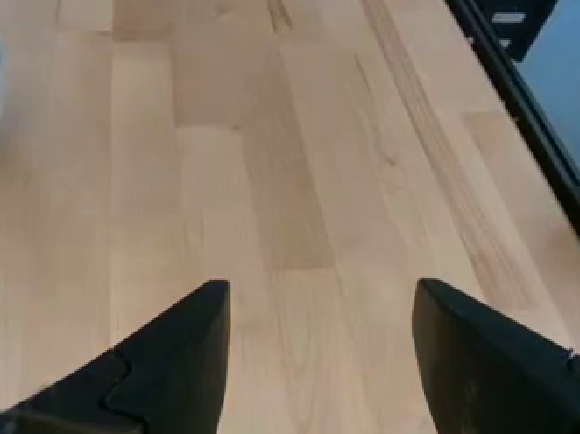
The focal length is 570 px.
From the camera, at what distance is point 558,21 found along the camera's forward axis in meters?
2.21

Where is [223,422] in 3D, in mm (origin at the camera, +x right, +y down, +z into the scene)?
(-36, 109, 301)

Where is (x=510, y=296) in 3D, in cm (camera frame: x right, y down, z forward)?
(14.4, 5.2, 37.8)

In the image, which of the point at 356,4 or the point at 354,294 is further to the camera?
the point at 356,4

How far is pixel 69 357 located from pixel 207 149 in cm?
17.5

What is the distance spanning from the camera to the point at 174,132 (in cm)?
41.6

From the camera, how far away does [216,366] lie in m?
0.09

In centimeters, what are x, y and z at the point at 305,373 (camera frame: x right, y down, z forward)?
(0.9, 8.9, 32.4)

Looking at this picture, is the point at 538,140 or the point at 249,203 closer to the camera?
the point at 249,203

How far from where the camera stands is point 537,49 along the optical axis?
6.798 feet

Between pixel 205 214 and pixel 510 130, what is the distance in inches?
10.58

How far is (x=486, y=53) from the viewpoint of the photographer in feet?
1.73

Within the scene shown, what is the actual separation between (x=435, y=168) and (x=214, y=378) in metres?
0.37

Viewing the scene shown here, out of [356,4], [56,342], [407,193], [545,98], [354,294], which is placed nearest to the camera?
[56,342]

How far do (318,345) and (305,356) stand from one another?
0.01 m

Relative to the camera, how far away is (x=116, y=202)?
0.37 meters

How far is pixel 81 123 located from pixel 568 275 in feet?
1.18

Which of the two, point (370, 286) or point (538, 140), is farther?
point (538, 140)

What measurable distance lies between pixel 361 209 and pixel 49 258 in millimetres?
208

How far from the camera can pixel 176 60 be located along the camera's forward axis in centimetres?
46.3

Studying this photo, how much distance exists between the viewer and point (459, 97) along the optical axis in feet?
1.61

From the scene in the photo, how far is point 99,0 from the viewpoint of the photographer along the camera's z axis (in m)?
0.49

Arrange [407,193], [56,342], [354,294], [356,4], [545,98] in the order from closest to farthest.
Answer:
[56,342] < [354,294] < [407,193] < [356,4] < [545,98]
